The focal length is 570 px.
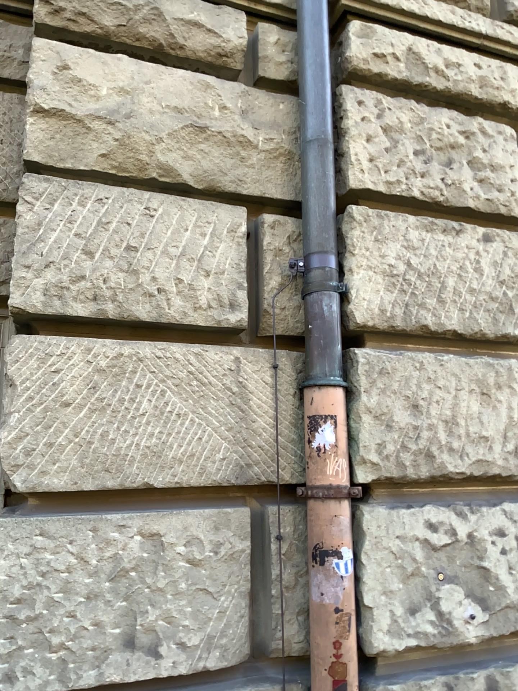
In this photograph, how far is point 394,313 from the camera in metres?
1.98

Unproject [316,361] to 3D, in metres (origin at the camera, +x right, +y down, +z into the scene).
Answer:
(0.20, 0.08, 1.93)

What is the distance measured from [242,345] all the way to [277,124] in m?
0.86

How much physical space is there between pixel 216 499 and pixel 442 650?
0.89 metres

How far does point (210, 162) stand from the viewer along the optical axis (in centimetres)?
202

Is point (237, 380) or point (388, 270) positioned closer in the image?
point (237, 380)

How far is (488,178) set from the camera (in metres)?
2.27

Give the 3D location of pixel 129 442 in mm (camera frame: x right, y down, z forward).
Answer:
(-379, 309, 1685)

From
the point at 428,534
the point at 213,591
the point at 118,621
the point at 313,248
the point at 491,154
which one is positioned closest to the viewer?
the point at 118,621

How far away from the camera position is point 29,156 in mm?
1823

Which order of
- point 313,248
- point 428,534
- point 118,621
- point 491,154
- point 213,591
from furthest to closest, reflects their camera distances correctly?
point 491,154, point 313,248, point 428,534, point 213,591, point 118,621

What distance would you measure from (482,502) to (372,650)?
1.97 feet

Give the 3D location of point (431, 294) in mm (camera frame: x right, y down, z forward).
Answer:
(620, -156, 2037)

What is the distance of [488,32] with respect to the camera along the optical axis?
98.4 inches

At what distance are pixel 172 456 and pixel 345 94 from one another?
56.6 inches

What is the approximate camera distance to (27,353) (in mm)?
1635

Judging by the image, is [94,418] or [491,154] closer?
[94,418]

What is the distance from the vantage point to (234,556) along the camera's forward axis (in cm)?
174

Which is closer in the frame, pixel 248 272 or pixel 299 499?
pixel 299 499

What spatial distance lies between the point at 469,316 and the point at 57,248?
4.70ft

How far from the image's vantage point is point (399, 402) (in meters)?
1.88

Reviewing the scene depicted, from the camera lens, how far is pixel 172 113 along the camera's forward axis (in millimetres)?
1982

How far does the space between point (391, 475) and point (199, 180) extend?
3.89 ft
